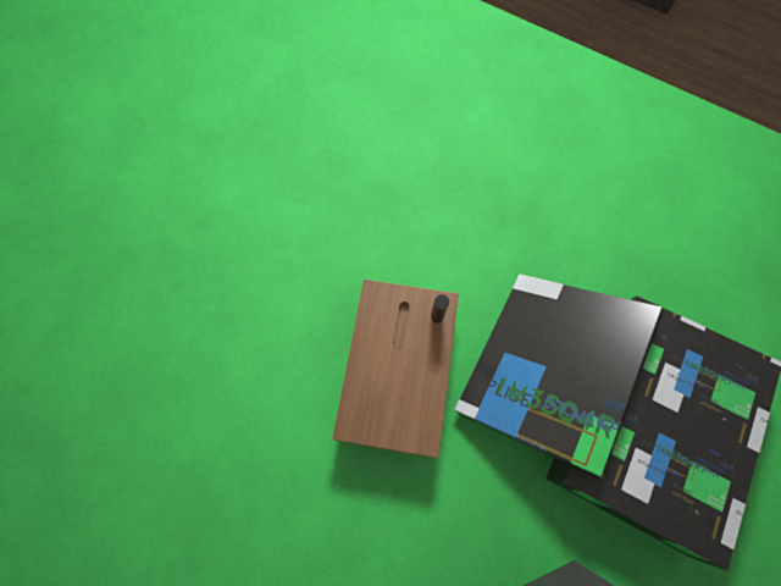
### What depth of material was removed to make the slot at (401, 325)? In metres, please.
0.005 m

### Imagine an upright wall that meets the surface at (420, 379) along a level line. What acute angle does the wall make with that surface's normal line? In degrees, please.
0 degrees

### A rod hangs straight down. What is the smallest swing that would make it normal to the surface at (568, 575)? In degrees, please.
90 degrees

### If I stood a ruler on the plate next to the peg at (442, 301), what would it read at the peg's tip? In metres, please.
0.029 m

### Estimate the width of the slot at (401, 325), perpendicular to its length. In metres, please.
0.006 m

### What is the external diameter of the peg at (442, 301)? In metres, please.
0.008 m

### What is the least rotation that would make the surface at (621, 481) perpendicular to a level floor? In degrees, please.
90 degrees

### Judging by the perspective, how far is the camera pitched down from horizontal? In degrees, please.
71 degrees

